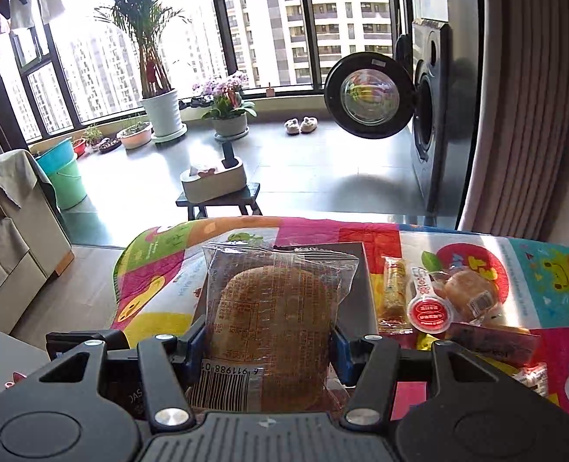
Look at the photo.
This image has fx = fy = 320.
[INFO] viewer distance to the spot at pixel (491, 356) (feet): 1.0
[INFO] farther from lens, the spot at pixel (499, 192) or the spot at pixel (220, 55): spot at pixel (220, 55)
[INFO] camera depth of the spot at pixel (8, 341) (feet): 1.8
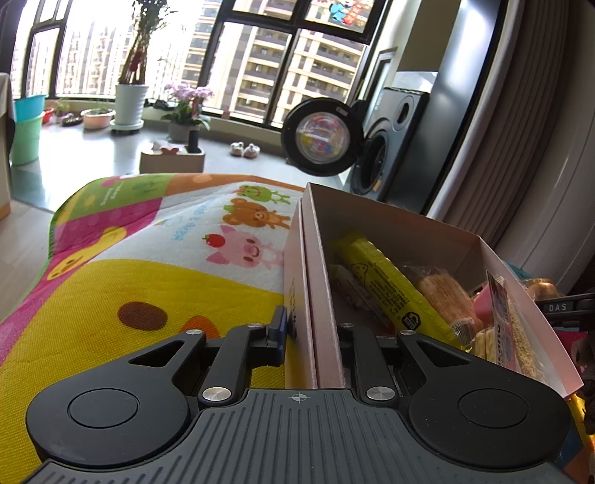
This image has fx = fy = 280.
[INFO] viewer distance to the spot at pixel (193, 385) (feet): 0.2
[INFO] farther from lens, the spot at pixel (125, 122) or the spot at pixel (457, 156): spot at pixel (125, 122)
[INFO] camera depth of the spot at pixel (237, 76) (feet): 6.9
